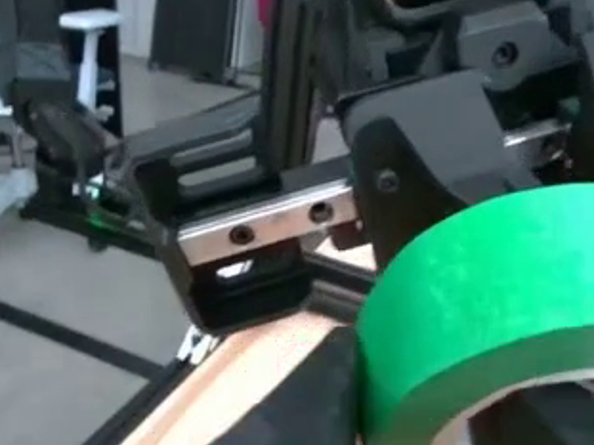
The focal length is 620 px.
1. What's the distance from my viewpoint to the spot at (444, 50)?
14.1 centimetres
2. From where this photo was taken, how far away is the spot at (428, 14)?
14.4 centimetres
3. From this vantage point, how far off is the spot at (528, 60)?
13.5 centimetres
4. Need depth of the spot at (2, 442) from the camera.
139.6 centimetres
5. The spot at (142, 375) is how far from the camera?
161.0 centimetres
